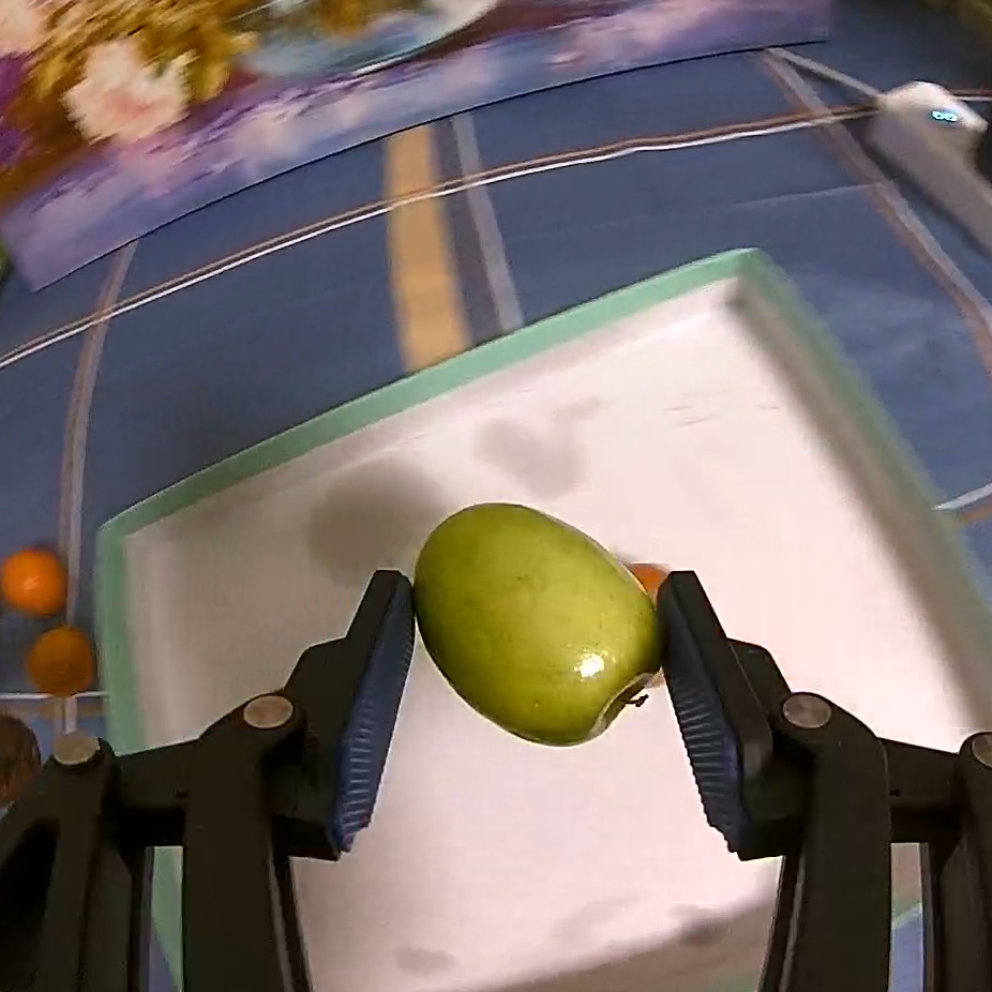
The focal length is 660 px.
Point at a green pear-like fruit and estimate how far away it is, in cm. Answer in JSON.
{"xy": [538, 627], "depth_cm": 10.2}
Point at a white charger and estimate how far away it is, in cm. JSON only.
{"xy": [982, 177], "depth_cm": 24.2}
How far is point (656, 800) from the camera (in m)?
0.179
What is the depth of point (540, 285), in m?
0.279
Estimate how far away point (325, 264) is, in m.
0.315
